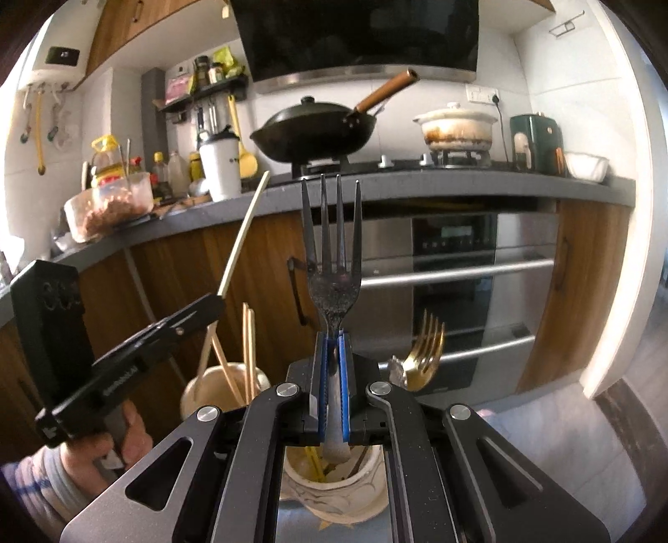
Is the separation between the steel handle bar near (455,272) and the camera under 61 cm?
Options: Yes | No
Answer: Yes
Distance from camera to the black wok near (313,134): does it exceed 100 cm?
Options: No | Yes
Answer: No
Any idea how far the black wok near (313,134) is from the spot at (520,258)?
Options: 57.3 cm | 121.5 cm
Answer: 57.3 cm
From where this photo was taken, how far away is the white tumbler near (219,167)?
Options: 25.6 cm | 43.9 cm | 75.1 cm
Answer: 43.9 cm
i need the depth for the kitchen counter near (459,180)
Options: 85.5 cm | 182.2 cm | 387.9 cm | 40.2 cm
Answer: 40.2 cm
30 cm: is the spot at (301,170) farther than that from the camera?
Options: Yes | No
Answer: Yes
